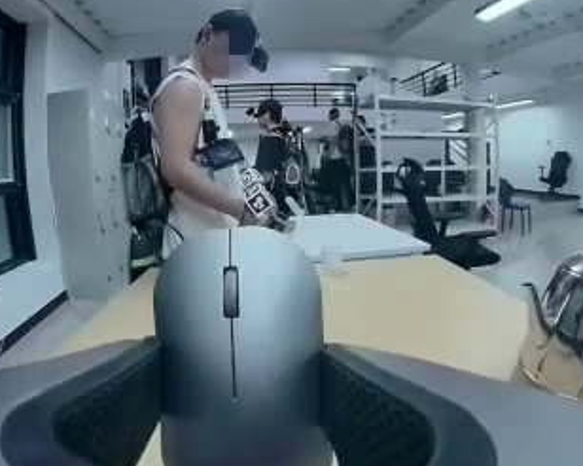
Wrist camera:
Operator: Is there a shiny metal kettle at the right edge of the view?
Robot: Yes, there is.
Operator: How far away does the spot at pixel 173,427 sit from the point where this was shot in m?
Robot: 0.09
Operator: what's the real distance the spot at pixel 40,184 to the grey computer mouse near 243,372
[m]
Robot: 2.80
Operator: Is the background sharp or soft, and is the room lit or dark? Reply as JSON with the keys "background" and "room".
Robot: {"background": "soft", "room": "lit"}
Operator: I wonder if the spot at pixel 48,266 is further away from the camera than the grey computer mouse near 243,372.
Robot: yes
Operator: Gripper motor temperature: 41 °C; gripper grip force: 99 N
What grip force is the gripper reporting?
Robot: 99 N
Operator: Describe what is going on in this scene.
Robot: A gripper holds a grey computer mouse above a light wooden table in a large indoor workspace. A person in a white sleeveless top and a dark cap with a device on it stands by the table, with other people behind. There are also white shelves, black office chairs, lockers and a shiny metal kettle.
